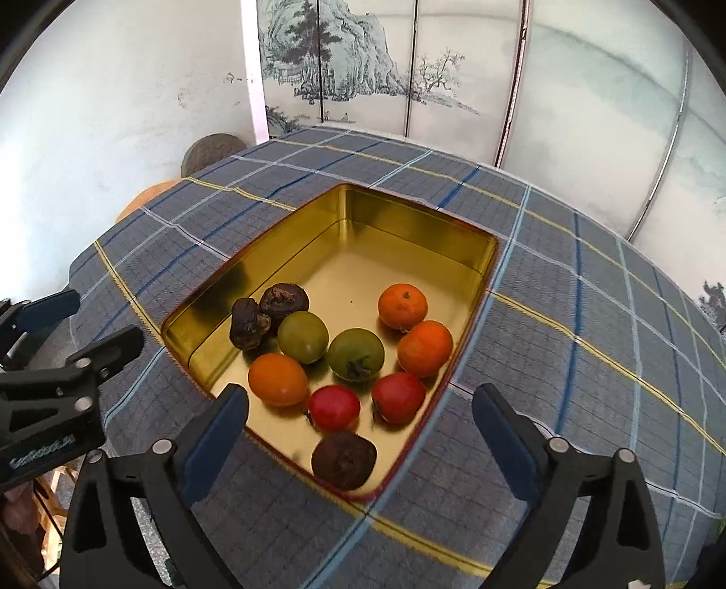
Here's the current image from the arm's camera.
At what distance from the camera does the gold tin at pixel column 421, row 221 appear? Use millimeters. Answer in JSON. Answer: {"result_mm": 267}
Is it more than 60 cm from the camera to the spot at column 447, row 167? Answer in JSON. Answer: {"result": false}
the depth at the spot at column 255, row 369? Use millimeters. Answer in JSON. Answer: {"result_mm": 167}
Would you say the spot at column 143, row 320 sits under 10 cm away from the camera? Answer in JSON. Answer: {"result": false}
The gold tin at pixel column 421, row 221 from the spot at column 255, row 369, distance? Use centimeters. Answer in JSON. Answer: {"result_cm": 20.2}
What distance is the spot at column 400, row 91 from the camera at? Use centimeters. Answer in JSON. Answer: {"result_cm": 93.6}
